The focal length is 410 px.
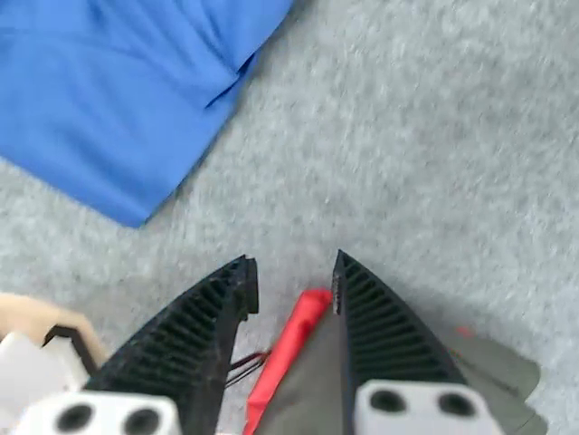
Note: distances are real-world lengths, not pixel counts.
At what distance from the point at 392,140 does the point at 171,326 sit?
0.574 ft

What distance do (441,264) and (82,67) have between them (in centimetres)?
23.5

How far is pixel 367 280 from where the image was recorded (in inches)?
4.59

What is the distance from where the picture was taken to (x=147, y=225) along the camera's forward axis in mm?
239

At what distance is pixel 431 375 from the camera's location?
8.3cm

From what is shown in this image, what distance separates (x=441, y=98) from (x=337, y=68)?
6.0 cm

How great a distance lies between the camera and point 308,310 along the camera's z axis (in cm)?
24.9

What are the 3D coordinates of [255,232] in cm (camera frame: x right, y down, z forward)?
(-1.7, 1.3, 24.5)

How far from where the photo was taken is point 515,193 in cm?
25.0

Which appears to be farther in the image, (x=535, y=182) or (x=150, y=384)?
(x=535, y=182)

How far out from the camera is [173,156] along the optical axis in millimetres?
226

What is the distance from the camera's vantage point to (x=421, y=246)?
258 mm

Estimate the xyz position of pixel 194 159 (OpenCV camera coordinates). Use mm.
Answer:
(-49, -29, 227)

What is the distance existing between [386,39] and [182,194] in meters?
0.14

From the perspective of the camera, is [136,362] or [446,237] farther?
[446,237]

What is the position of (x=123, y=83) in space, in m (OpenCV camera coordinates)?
(-0.083, -0.066, 0.214)

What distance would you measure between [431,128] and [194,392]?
0.20 meters

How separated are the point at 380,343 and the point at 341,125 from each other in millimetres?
155

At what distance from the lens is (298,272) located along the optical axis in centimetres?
25.6

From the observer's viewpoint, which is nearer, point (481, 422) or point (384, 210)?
point (481, 422)

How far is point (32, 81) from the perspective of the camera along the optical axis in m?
0.21
